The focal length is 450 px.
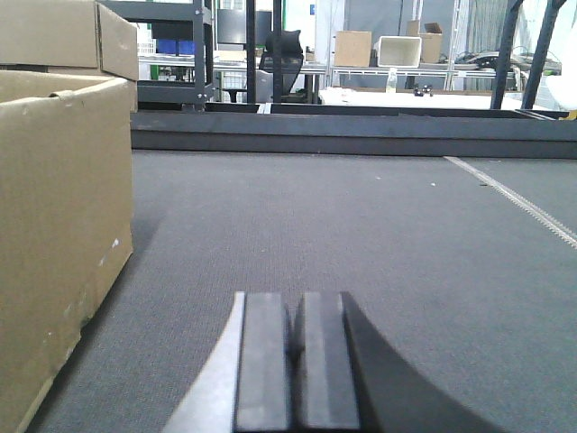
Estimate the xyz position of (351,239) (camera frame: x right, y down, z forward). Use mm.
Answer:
(77, 48, 552)

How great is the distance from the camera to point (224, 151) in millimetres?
954

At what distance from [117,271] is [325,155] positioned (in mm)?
560

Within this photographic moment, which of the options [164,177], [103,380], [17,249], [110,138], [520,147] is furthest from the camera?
[520,147]

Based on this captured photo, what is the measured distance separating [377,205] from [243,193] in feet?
0.67

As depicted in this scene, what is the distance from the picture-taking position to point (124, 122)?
1.429 ft

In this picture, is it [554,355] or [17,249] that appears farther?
[554,355]

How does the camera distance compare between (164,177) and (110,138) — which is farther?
(164,177)

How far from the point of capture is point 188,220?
59.2 cm

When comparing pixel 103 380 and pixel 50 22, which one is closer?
pixel 103 380

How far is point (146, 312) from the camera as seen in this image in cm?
39.2

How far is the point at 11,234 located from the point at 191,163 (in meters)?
0.61

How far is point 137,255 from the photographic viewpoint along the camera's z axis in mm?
493

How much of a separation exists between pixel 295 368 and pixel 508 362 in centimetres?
32.3

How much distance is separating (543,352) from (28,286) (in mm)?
374

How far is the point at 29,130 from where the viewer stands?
256mm

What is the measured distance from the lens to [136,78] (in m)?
1.11

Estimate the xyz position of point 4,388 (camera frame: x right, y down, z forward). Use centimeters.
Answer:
(-15.3, 10.1, 24.1)

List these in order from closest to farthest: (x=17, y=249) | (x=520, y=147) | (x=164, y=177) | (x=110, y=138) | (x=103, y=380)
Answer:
(x=17, y=249)
(x=103, y=380)
(x=110, y=138)
(x=164, y=177)
(x=520, y=147)

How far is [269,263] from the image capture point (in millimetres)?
489

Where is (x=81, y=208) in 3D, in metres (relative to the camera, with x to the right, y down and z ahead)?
(-0.155, 0.006, 0.335)

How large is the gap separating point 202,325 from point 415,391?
33.1 cm

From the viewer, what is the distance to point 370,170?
2.745 ft
